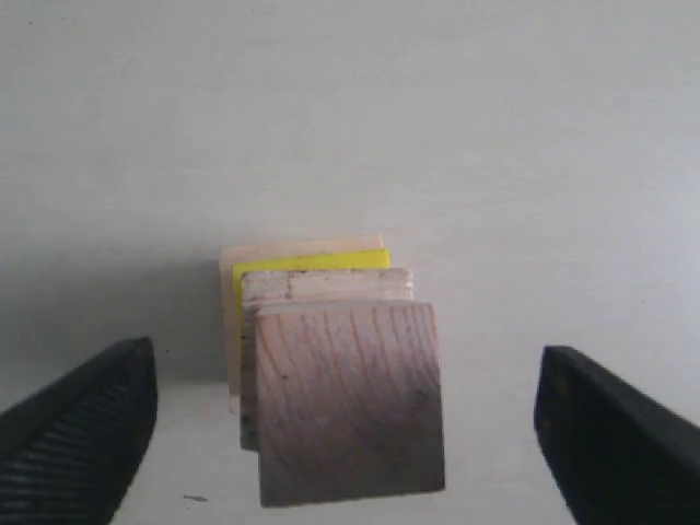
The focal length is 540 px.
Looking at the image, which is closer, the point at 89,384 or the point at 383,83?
the point at 89,384

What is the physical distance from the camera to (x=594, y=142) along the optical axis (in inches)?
14.65

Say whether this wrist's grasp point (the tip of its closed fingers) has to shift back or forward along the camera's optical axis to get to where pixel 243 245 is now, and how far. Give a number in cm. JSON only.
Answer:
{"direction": "forward", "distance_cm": 21.8}

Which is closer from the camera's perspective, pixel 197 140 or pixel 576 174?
pixel 197 140

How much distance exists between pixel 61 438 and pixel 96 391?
0.036 ft

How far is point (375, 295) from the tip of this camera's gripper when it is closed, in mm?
38

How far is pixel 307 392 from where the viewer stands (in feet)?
0.378

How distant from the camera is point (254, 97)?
0.345m

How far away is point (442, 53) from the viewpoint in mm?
364

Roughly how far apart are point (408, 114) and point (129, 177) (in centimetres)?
18.1

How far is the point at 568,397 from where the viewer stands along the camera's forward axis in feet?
0.348

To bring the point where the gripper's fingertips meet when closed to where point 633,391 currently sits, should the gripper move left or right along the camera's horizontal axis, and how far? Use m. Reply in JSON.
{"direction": "right", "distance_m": 0.048}

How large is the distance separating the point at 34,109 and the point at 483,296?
30.2cm

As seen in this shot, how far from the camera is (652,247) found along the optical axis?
1.219 feet

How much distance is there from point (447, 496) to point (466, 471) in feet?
0.061

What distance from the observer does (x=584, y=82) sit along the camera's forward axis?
37.5 cm

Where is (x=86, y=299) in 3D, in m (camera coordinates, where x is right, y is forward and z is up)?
(-0.155, 0.322, -0.036)

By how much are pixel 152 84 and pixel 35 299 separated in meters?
0.146

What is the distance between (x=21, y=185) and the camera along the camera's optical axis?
1.060ft

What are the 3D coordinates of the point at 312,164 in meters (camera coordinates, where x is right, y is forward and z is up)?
(-0.023, 0.347, 0.047)

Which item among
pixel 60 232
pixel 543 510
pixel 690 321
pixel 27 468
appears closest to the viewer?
pixel 27 468

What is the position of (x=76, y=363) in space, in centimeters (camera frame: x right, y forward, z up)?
(-16.0, 31.9, -7.4)

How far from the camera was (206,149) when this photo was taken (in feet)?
1.111

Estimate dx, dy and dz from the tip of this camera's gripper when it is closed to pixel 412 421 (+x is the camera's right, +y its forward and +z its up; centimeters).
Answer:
(1.2, -0.4, -0.7)

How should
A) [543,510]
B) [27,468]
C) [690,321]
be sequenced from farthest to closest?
[690,321] → [543,510] → [27,468]

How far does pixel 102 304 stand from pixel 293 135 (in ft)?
0.510

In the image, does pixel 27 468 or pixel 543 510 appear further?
pixel 543 510
